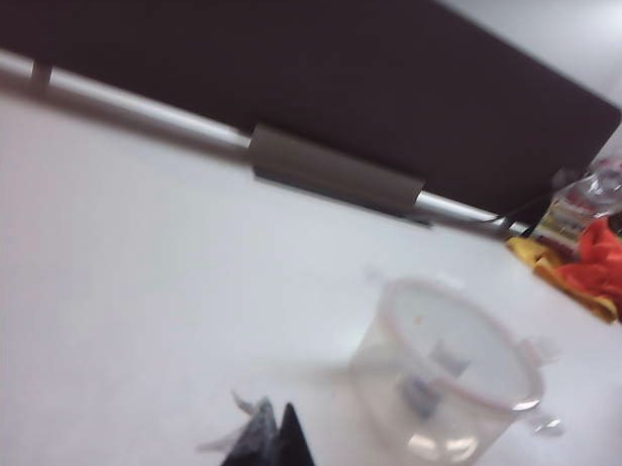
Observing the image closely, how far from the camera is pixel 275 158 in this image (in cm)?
77.0

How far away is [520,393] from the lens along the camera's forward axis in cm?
37.7

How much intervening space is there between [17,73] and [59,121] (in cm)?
14.3

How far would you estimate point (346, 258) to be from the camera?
2.010ft

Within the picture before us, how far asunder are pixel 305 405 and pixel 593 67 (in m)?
1.652

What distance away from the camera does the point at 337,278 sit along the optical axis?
1.833ft

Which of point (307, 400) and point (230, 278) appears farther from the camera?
point (230, 278)

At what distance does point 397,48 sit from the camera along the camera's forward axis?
2.408 ft

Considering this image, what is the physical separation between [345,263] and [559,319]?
0.411 metres

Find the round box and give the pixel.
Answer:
(446, 372)

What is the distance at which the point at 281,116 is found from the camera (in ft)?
2.477

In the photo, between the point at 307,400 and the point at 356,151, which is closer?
the point at 307,400

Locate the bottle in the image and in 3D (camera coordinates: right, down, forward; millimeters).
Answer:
[606,188], at (621, -95, 954)

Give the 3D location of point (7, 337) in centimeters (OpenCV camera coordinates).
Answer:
(-20.1, 6.9, 31.0)

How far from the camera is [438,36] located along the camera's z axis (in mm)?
739

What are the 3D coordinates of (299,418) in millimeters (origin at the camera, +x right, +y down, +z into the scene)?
(-9, 143, 354)

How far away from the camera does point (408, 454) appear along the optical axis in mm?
369

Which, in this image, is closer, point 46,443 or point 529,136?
point 46,443

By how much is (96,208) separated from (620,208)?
3.273 ft
